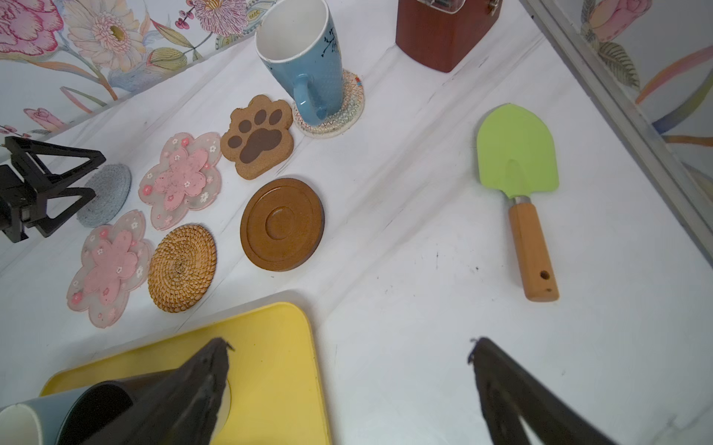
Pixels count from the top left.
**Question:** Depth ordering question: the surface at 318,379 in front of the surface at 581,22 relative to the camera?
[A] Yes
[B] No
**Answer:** A

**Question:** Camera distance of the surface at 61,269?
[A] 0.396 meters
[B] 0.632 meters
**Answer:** A

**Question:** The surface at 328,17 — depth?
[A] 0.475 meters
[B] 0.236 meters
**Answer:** B

